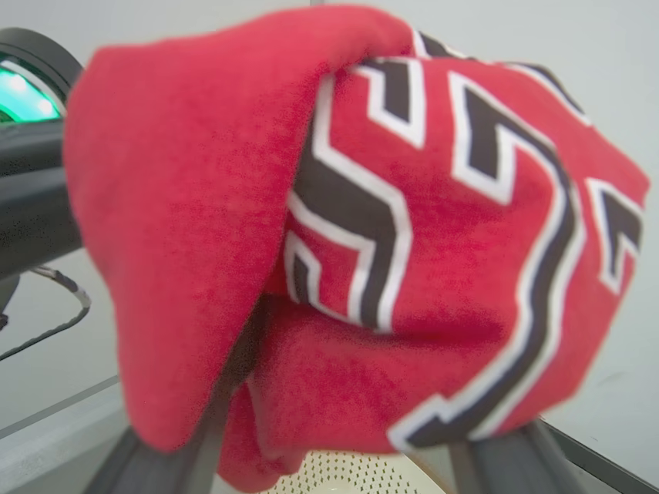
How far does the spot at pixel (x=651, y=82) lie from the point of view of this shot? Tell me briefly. Depth: 15.4 in.
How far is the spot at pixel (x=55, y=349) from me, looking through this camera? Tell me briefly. Depth: 21.0 in.
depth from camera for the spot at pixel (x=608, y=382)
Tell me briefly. 19.5 in, roughly.
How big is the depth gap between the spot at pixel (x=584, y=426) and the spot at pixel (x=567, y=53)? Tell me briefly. Around 3.6 in, I think.
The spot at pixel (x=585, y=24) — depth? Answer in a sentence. It's 16.5 in away.
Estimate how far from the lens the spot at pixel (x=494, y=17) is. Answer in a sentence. It's roughly 19.0 in from the lens.
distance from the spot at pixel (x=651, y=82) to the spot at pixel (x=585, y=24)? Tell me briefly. Around 3.7 in, point to point.
